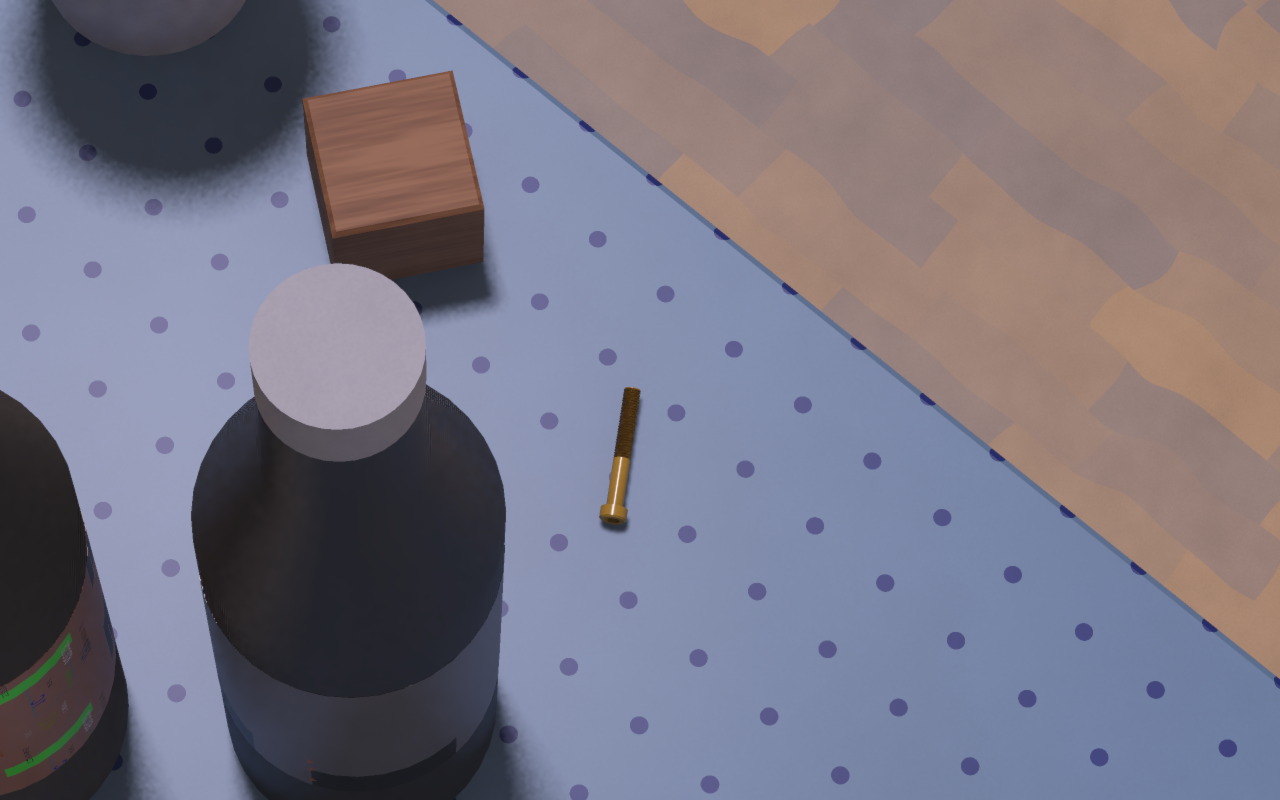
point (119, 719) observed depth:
0.900m
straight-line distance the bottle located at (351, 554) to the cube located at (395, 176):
0.189m
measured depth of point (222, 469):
0.771m
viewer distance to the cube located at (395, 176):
0.924m
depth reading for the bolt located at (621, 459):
0.935m
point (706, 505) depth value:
0.938m
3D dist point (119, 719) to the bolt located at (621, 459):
0.128m
